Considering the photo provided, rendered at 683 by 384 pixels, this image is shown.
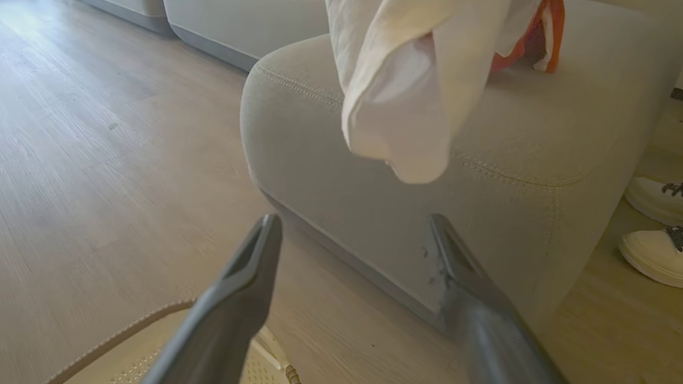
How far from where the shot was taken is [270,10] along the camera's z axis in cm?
108.4

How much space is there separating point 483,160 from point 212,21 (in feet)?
4.06

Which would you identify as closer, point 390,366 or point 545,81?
point 545,81

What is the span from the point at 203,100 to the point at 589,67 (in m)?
1.09

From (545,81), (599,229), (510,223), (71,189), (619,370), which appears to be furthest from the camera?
(71,189)

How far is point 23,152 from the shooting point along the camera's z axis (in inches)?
38.25

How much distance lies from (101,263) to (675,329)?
41.31 inches

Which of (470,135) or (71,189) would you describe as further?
(71,189)

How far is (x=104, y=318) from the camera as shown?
2.010 feet

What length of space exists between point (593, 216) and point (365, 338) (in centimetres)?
37.4

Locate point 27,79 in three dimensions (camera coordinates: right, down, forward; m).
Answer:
(-1.120, -0.401, 1.318)

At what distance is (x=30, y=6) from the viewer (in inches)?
83.08

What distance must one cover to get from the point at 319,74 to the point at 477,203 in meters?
0.29

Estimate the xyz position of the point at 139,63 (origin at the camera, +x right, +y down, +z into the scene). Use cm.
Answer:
(-78.8, -50.1, 144.8)

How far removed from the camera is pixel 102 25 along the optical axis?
6.009 feet

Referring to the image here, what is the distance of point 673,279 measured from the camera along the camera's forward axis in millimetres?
670

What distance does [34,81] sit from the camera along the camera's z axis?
1.31 metres

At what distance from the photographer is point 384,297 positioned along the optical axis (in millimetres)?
648

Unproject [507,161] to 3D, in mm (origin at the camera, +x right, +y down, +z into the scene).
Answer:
(173, -32, 374)

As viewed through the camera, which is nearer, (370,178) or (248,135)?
(370,178)

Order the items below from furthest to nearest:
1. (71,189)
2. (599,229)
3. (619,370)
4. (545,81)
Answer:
(71,189), (619,370), (545,81), (599,229)

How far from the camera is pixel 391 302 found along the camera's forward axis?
0.64 metres

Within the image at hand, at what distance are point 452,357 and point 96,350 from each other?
47.1cm
